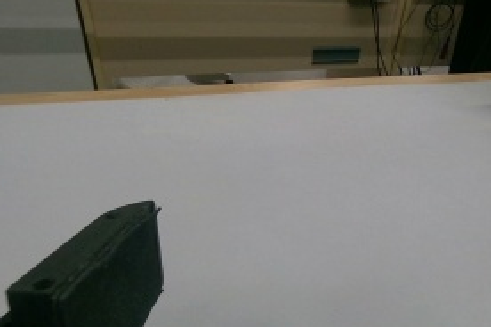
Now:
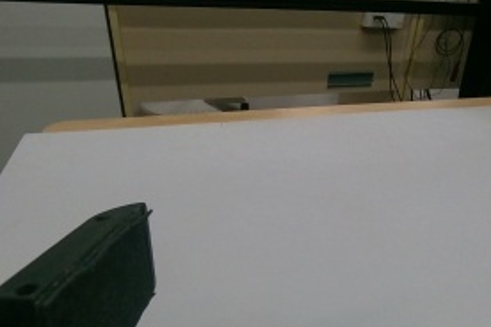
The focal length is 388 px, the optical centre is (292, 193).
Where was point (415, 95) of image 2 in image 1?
[403, 72]
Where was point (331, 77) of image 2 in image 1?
[316, 52]
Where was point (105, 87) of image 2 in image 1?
[75, 62]
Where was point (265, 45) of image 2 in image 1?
[246, 17]
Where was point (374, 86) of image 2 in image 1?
[361, 62]
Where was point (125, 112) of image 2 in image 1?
[98, 88]
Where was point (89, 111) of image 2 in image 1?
[59, 86]
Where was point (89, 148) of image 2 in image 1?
[4, 126]
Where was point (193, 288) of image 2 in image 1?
hidden
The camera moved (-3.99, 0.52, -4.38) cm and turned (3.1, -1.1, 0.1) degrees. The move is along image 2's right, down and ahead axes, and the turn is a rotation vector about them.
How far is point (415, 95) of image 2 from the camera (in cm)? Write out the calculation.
In image 1: (403, 72)
Lens distortion: small
Corrected for the turn = (403, 72) rotated by (-3.1, 1.1, -0.1) degrees = (409, 94)
Parallax in x = 409 − 415 = -6 px, too small to triangulate
Estimated depth ≈ 176.5 cm
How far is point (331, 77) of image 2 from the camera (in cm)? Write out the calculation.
In image 1: (316, 52)
Lens distortion: small
Corrected for the turn = (316, 52) rotated by (-3.1, 1.1, -0.1) degrees = (323, 75)
Parallax in x = 323 − 331 = -8 px, too small to triangulate
Estimated depth ≈ 159.5 cm
